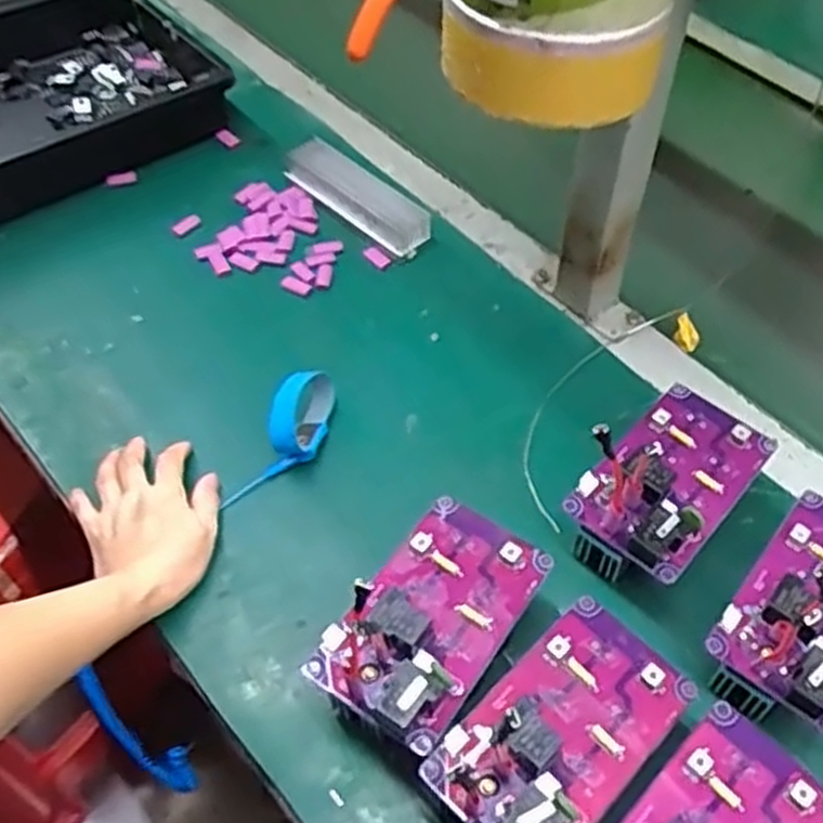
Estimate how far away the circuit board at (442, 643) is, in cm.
49.6
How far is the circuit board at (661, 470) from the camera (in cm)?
57.9
